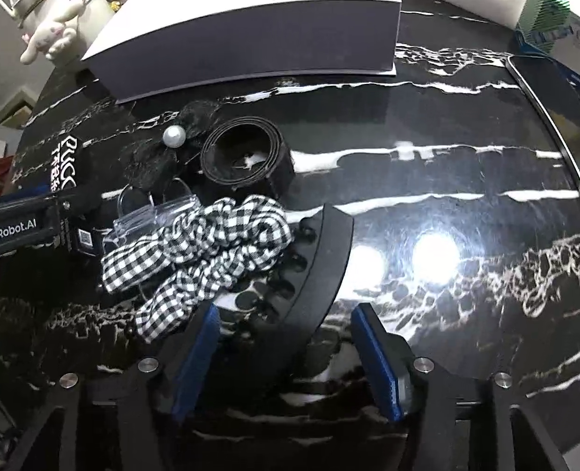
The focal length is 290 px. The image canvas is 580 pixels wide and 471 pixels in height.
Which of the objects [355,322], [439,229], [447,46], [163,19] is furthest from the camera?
[163,19]

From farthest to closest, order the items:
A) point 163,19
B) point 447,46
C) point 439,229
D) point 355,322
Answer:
point 163,19 → point 447,46 → point 439,229 → point 355,322

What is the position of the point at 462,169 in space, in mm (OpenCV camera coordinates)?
(96, -36, 136)

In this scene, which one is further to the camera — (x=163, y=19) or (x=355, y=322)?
(x=163, y=19)

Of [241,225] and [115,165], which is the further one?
[115,165]

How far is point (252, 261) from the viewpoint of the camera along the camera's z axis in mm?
127

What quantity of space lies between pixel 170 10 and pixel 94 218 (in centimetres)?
24.6

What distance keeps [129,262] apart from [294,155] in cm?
10.3

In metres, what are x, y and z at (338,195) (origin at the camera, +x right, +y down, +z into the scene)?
(0.025, -0.020, 0.144)

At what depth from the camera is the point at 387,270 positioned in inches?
5.11

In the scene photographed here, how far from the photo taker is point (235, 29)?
13.6cm

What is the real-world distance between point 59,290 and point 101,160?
105mm

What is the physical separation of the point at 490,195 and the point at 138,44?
23.6 cm

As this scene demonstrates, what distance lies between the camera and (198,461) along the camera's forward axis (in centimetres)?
11.6

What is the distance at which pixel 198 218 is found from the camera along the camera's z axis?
0.124 m

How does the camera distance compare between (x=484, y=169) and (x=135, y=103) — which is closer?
(x=484, y=169)

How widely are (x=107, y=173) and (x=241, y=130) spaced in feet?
0.384

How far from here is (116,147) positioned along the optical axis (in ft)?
0.601

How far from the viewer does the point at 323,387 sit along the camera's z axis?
4.72 inches

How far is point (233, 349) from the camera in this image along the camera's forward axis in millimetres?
116

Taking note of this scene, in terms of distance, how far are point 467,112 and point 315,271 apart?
0.460 ft

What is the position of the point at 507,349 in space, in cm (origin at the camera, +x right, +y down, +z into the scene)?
(11.1, 5.8, 10.7)

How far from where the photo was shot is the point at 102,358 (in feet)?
0.459
